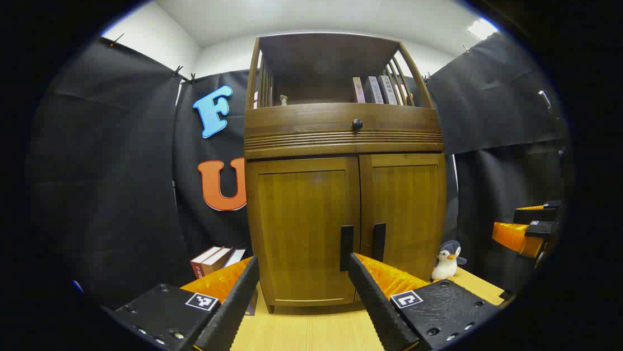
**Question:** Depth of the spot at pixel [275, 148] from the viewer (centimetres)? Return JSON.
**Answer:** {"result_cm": 40.0}

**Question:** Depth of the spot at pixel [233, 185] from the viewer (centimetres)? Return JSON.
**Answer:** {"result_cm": 82.6}

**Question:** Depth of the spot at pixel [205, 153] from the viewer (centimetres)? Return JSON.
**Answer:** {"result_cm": 82.0}

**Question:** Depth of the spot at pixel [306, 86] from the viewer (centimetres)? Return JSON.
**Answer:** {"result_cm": 76.0}

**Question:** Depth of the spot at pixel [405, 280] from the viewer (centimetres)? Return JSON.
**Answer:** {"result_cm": 8.8}

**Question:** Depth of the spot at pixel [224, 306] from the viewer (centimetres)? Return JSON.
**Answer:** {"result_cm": 6.2}

